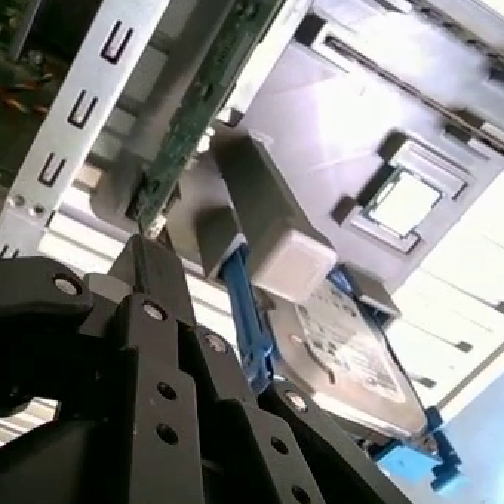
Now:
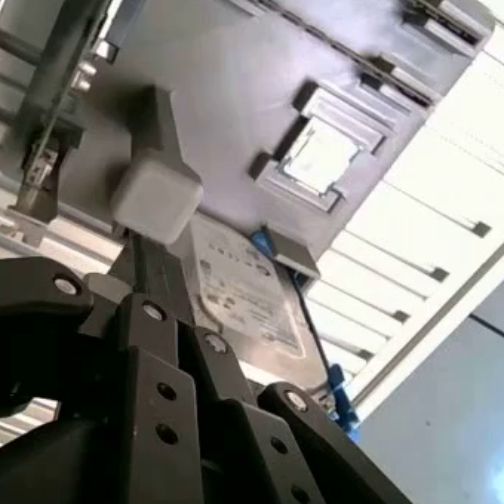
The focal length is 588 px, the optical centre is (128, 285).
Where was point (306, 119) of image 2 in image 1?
[392, 167]
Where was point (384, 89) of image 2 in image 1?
[472, 142]
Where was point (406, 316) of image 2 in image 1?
[470, 347]
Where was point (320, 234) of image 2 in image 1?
[397, 274]
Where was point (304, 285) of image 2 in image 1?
[385, 323]
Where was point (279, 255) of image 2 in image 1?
[363, 296]
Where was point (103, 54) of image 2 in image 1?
[225, 119]
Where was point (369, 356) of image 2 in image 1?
[432, 384]
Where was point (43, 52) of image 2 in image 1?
[144, 104]
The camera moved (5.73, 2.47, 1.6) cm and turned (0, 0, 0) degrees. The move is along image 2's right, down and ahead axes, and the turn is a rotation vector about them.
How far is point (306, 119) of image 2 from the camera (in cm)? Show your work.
Match in image 1: (392, 167)
Lens distortion: small
With the camera's turn undone = (392, 167) rotated by (0, 0, 0) degrees = (392, 167)
Parallax in x = 392 - 306 = 86 px
Pixels from centre = 392 - 128 = 264 px
Depth = (focal length * move right - pixels from centre * move ahead) / parallax = (588 * 5.73 - 264 * 1.6) / 86 = (3369.24 - 422.4) / 86 = 2946.84 / 86 = 34.3 cm
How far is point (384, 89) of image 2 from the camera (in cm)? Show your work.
Match in image 1: (472, 142)
Lens distortion: small
With the camera's turn undone = (472, 142) rotated by (0, 0, 0) degrees = (472, 142)
Parallax in x = 472 - 384 = 88 px
Pixels from centre = 472 - 128 = 344 px
Depth = (focal length * move right - pixels from centre * move ahead) / parallax = (588 * 5.73 - 344 * 1.6) / 88 = (3369.24 - 550.4) / 88 = 2818.84 / 88 = 32.0 cm
